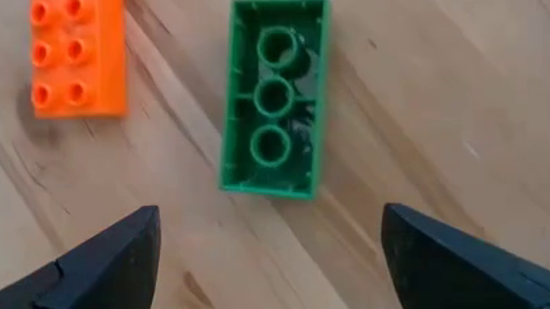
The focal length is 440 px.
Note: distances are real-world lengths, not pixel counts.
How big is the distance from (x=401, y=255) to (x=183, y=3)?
0.426ft

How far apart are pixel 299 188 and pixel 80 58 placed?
0.09m

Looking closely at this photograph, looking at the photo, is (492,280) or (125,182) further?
(125,182)

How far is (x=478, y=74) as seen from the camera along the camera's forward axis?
15.2 cm

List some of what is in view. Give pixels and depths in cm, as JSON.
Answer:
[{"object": "red block", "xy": [75, 32], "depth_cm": 16.0}]

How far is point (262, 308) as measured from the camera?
0.17 m

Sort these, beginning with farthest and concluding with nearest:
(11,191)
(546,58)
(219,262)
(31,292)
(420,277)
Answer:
(11,191) > (219,262) > (546,58) > (420,277) > (31,292)

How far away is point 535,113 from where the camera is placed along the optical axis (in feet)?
0.49

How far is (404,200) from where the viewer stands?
15.8 centimetres

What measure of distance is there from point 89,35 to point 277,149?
0.08 metres

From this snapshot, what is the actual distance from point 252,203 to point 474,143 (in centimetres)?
8.0

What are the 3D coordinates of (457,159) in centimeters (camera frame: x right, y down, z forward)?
(6.1, 0.2, 15.4)

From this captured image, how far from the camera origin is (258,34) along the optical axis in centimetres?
15.0

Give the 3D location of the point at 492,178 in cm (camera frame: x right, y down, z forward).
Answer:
(7.2, 0.8, 15.1)

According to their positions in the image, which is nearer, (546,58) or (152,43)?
(546,58)

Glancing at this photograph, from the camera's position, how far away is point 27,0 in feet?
0.62

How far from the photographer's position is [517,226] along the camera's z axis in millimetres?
150

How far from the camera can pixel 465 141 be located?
15.3 centimetres
